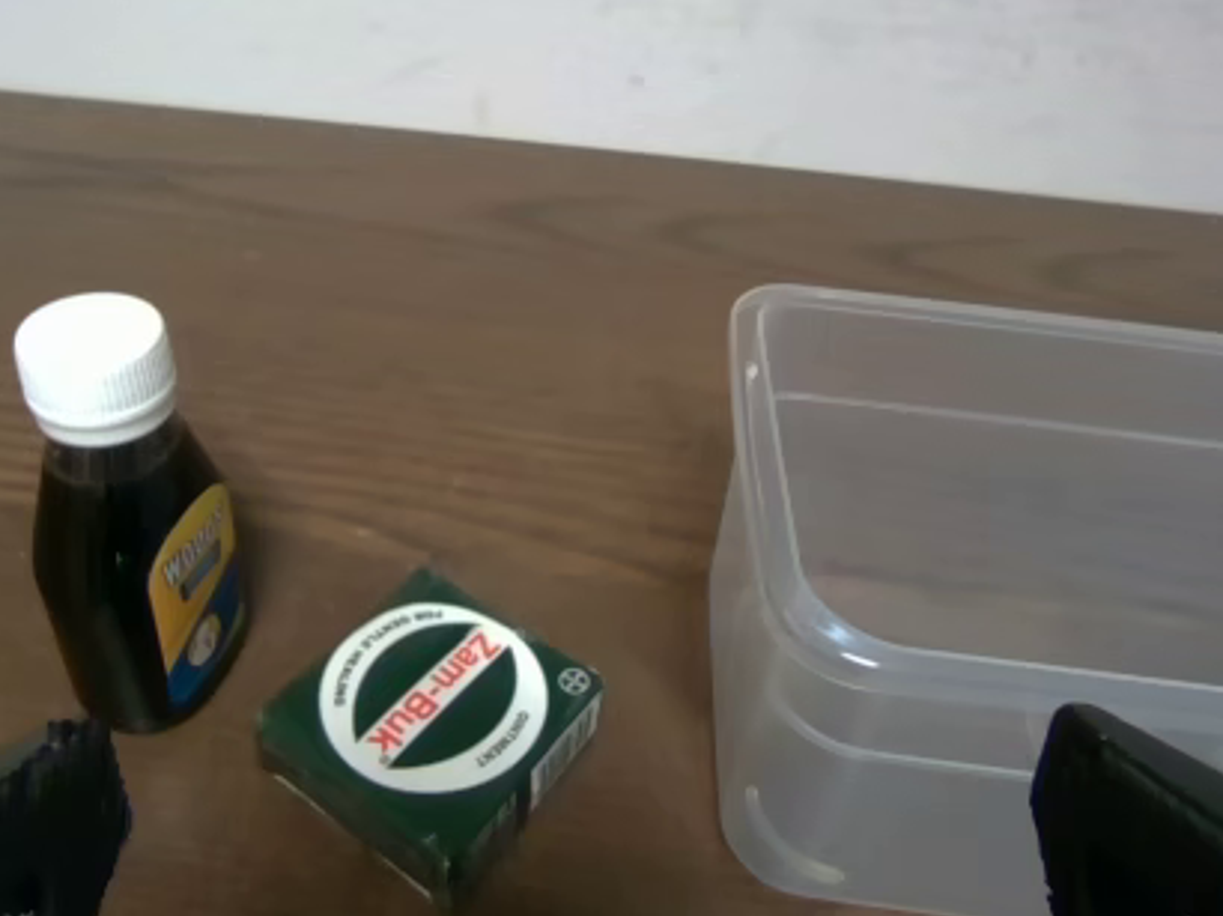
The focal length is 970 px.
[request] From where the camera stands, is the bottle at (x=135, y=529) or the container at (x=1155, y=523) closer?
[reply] Pretty sure it's the bottle.
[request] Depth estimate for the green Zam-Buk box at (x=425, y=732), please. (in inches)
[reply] 9.1 in or so.
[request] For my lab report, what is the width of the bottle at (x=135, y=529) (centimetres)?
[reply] Somewhere near 4.4 cm.
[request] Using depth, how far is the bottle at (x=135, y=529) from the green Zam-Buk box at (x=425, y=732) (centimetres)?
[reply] It's about 8.2 cm.
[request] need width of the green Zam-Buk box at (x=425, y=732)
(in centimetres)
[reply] That'd be about 6.2 cm.
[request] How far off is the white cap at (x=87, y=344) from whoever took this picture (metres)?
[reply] That's 0.201 m.
